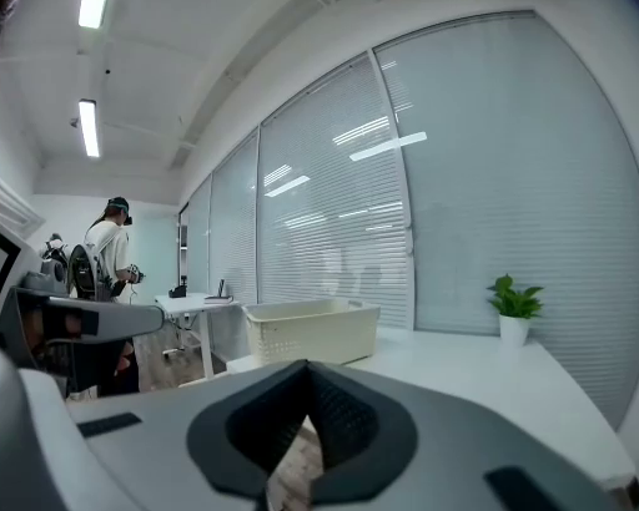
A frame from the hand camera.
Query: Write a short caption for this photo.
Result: Robot gripper's view of an office
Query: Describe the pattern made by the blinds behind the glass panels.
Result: Thin horizontal stripes
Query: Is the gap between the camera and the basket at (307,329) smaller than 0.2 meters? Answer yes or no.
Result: no
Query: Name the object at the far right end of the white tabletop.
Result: A potted green plant
